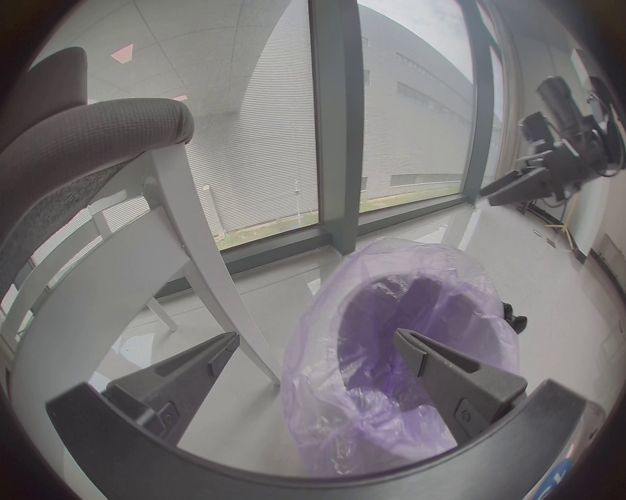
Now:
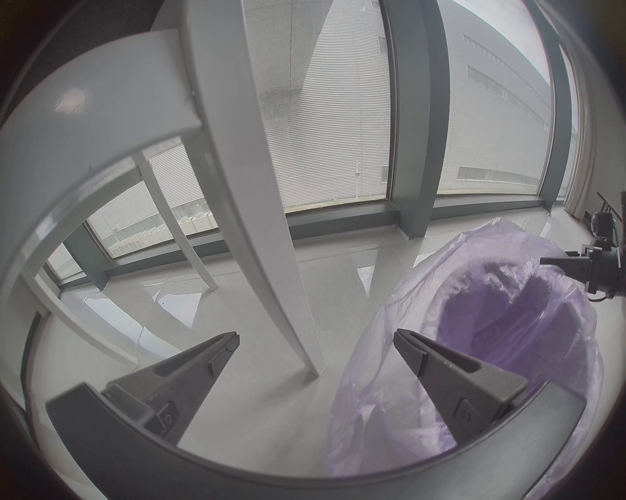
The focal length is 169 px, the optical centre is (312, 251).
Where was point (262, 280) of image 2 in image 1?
[226, 317]
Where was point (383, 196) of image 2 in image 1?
[316, 220]
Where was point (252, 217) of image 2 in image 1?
[217, 288]
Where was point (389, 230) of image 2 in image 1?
[325, 250]
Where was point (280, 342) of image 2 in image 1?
[246, 365]
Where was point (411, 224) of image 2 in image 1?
[341, 243]
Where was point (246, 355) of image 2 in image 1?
[219, 382]
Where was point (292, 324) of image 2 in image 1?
[249, 341]
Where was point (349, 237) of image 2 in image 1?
[290, 261]
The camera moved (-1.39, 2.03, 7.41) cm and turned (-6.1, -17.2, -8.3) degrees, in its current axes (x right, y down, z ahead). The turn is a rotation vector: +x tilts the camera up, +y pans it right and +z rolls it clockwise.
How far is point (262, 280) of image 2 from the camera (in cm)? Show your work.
In image 1: (226, 317)
Lens distortion: too large to triangulate
Estimated depth ≈ 8.4 cm
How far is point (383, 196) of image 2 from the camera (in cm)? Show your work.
In image 1: (316, 220)
Lens distortion: small
With the camera's turn undone = (316, 220) rotated by (6.1, 17.2, 8.3) degrees = (376, 203)
Parallax in x = 376 − 383 = -7 px, too small to triangulate
Estimated depth ≈ 56.7 cm
